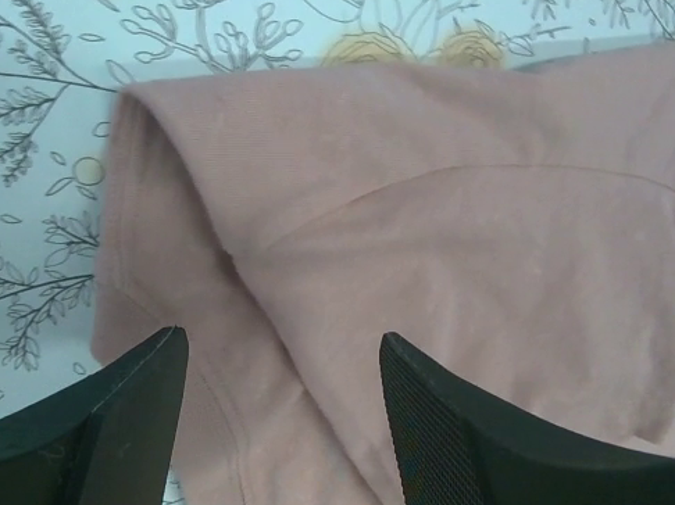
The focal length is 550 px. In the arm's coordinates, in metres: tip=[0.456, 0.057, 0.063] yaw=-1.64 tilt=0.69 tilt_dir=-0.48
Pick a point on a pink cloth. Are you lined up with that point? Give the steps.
Pink cloth: at (527, 222)
Going straight down, the gripper lands at: (245, 301)
Offset right in the picture ≈ 0.113 m
Offset up in the picture ≈ 0.021 m
Picture right, in the arm's axes = (cos(yaw), sin(yaw)) = (cos(-1.64), sin(-1.64)) = (-0.069, -0.998)
Picture up, in the arm's axes = (-sin(yaw), cos(yaw)) = (0.998, -0.069)
Move = offset right · picture right + offset up · picture up = 0.113 · (-0.069, -0.998) + 0.021 · (0.998, -0.069) = (0.013, -0.114) m
New position = tip + move = (0.456, 0.057) + (0.013, -0.114) = (0.469, -0.057) m
Distance to move = √(0.013² + (-0.114)²) = 0.115 m
Lined up (within 0.02 m)? 0.115 ≥ 0.02, so no
